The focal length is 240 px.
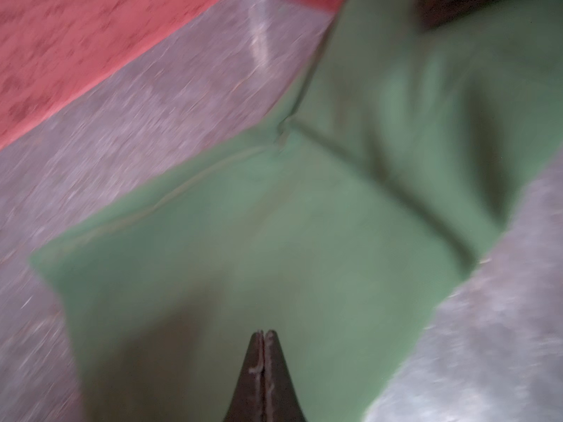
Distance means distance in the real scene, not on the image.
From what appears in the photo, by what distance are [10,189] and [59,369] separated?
0.21m

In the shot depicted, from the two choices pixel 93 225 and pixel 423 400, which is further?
pixel 93 225

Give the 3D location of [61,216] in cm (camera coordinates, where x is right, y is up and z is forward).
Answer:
(-23.1, -0.5, 23.2)

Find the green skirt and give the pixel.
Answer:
(276, 237)

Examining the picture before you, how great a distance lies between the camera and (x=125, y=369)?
0.556 ft

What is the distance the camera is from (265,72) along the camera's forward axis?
32.7 centimetres

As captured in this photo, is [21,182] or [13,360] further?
[21,182]

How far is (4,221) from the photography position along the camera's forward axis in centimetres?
23.1

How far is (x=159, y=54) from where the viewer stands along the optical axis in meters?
0.36

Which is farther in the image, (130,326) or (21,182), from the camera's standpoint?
(21,182)

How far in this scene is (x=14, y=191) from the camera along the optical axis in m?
0.25

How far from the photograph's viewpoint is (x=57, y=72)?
0.31 metres

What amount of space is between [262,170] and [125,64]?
0.31 meters

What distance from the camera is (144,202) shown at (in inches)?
9.31

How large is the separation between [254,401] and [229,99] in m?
0.31

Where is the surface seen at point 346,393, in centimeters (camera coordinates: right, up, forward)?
(4.3, -11.4, 16.3)

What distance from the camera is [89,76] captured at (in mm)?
341

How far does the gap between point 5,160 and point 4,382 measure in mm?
248
